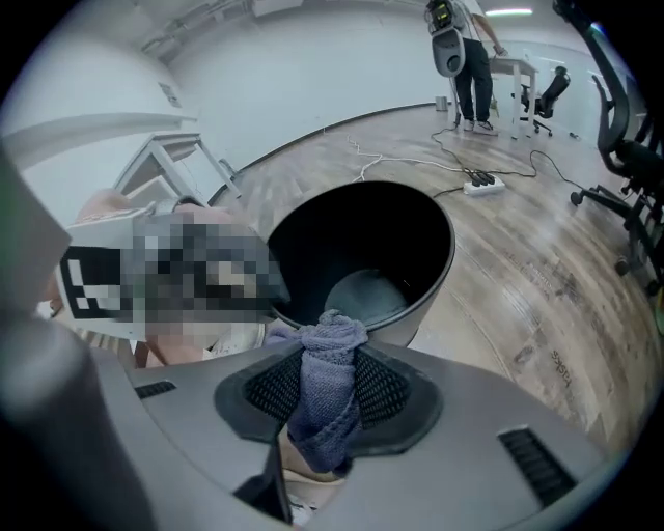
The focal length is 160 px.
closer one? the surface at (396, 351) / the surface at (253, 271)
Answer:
surface at (396, 351)
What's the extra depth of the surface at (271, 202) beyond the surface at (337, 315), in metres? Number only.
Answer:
0.920
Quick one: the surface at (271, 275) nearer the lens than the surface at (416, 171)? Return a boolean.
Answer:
True
